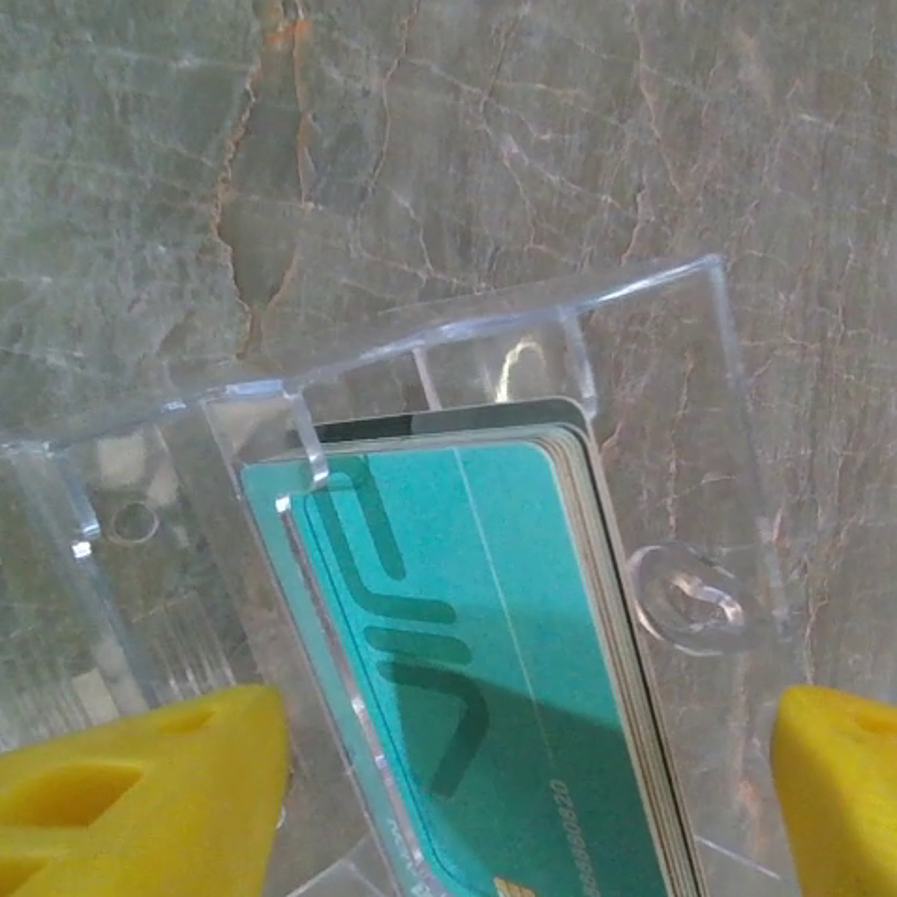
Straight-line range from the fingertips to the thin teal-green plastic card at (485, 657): 0.010 meters.
